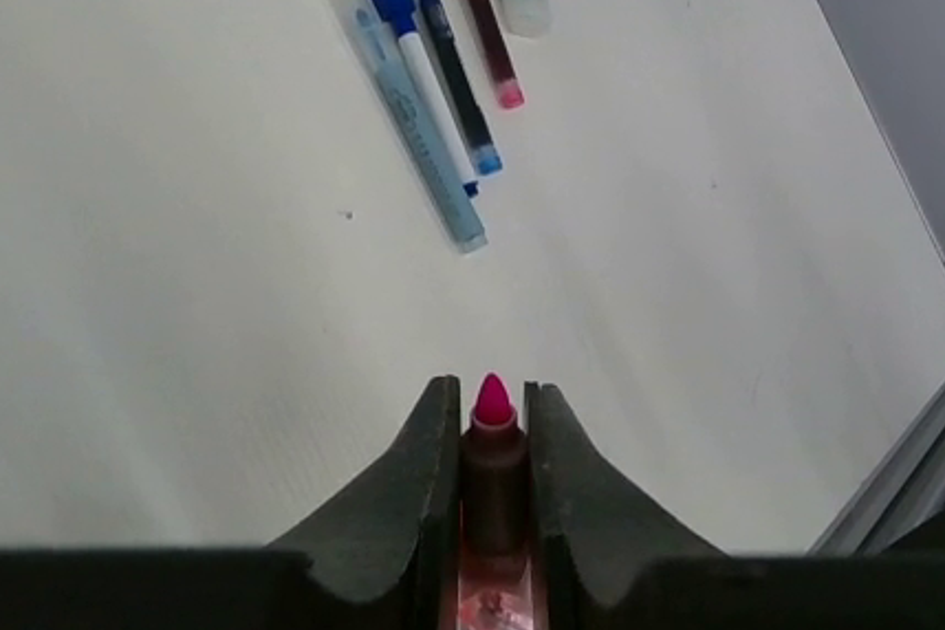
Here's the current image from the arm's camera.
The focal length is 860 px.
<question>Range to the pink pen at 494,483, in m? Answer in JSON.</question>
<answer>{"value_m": 0.122}</answer>
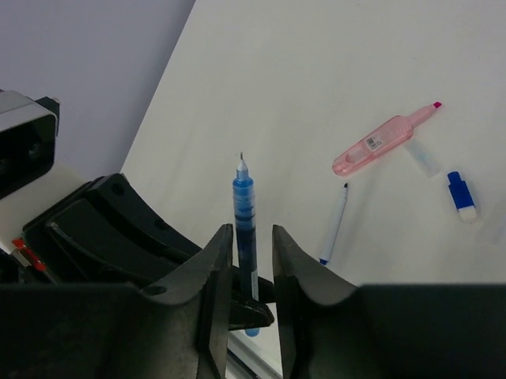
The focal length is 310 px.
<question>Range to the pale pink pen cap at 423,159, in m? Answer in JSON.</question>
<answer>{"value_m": 0.286}</answer>
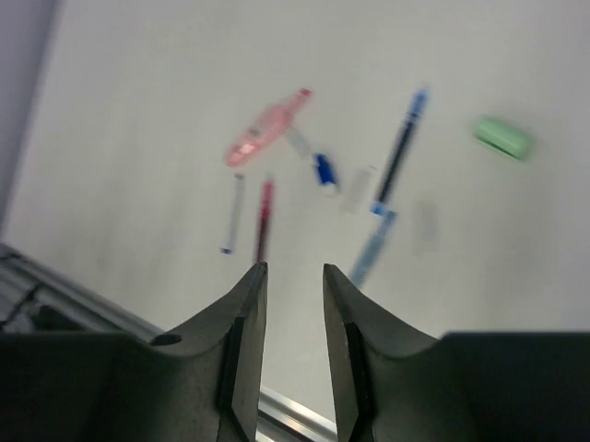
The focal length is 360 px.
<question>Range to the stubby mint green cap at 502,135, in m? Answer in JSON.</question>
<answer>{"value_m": 0.273}</answer>
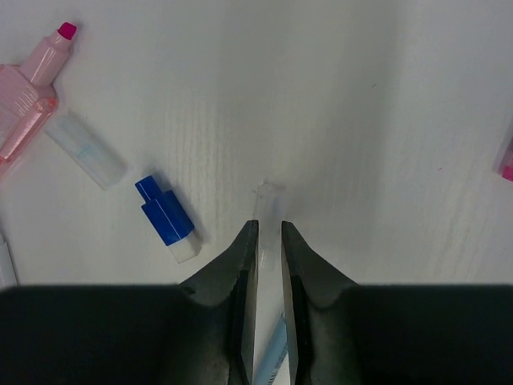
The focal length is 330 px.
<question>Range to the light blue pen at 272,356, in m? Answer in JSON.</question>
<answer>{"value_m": 0.171}</answer>
